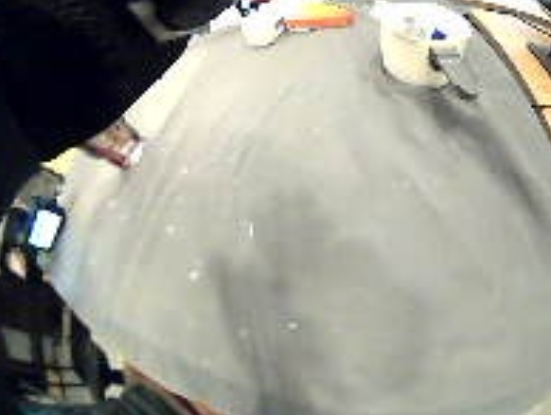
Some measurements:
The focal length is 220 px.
**Question:** How much further from the lens than the spot at column 458, row 180 is the spot at column 384, row 137? Measure in cm. Answer in JSON.
**Answer:** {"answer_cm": 4.6}

**Question:** Is the distance from the camera to the spot at column 359, row 21 smaller than the distance from the camera to the spot at column 376, row 234? Answer in JSON.
**Answer:** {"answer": false}

**Question:** Give the depth of the spot at column 248, row 194 relative to the camera. Measure in cm. Answer in JSON.
**Answer:** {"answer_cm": 26.5}

